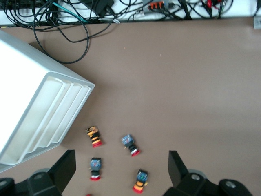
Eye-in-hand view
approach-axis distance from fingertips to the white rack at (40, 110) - 23.9 cm
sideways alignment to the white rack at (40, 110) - left 22.3 cm
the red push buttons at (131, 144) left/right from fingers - right 0.7 cm
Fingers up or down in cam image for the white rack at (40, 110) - up
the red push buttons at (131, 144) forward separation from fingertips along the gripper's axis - 39.6 cm
